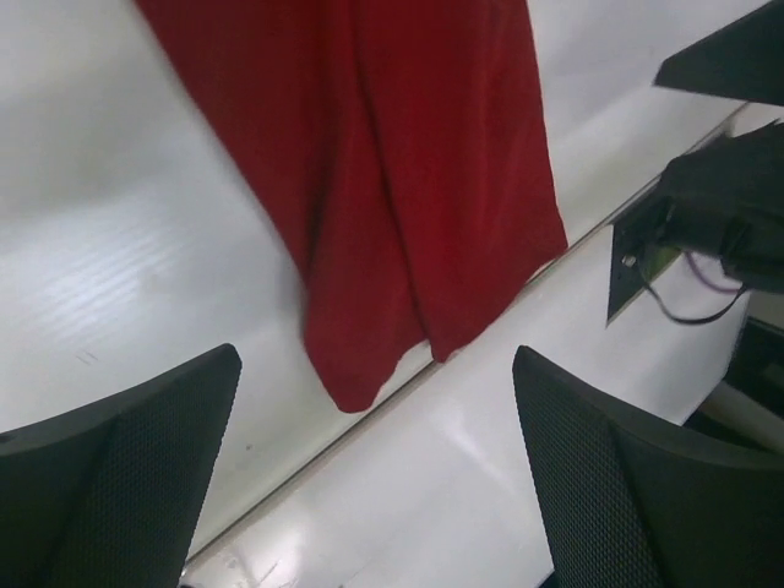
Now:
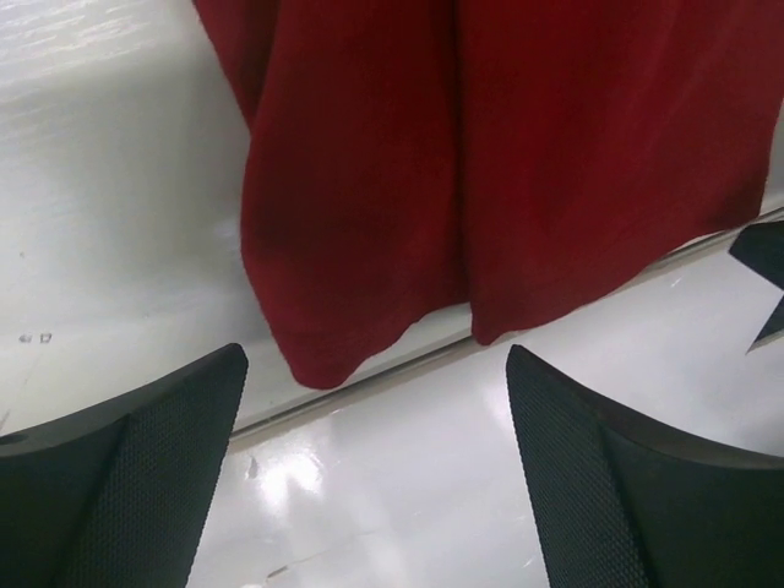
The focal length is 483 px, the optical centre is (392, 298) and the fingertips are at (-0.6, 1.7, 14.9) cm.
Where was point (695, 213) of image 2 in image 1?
[533, 254]
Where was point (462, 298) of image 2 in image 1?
[423, 336]
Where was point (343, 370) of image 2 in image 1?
[369, 396]
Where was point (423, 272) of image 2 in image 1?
[400, 326]
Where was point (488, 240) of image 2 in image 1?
[430, 299]
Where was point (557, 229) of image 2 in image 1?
[464, 283]
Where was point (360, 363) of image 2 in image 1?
[378, 389]
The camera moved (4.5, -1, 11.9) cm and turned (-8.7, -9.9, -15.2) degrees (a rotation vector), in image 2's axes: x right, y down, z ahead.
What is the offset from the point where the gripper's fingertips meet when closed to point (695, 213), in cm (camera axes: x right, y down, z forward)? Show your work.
Same point in image 1: (533, 254)
Lens distortion: small
Corrected for the turn = (533, 254) rotated by (8.7, 9.9, 15.2) degrees = (650, 228)
Shift in x = 650 - 695 = -45 px
Pixels from centre = 650 - 392 = 258 px
Depth = (focal length * move right - pixels from centre * move ahead) / shift = (483 * 4.5 - 258 * 11.9) / (-45) = (2173.5 - 3070.2) / (-45) = -896.7 / (-45) = 19.9 cm
Right of the camera: about 12.6 cm
Down from the camera: about -3.6 cm
From the fingertips = (right, down, depth) - fingertips = (12.6, -3.6, 19.9) - (-0.6, 1.7, 14.9) = (13.2, -5.3, 5.0) cm
Would closing now pinch that exact spot? no
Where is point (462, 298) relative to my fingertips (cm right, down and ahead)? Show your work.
Same point in image 1: (423, 336)
Lens distortion: small
Corrected for the turn = (423, 336) rotated by (8.7, 9.9, 15.2) degrees = (506, 281)
Shift in x = 506 - 462 = 44 px
Pixels from centre = 506 - 392 = 114 px
Depth = (focal length * move right - pixels from centre * move ahead) / shift = (483 * 4.5 - 114 * 11.9) / 44 = (2173.5 - 1356.6) / 44 = 816.9 / 44 = 18.6 cm
Right of the camera = (x - centre x) * depth / focal length = (462 - 392) * 18.6 / 483 = 2.7 cm
Down from the camera = (y - centre y) * depth / focal length = (298 - 298) * 18.6 / 483 = 0.0 cm
From the fingertips = (right, down, depth) - fingertips = (2.7, 0.0, 18.6) - (-0.6, 1.7, 14.9) = (3.3, -1.7, 3.7) cm
Would closing now pinch that exact spot? no
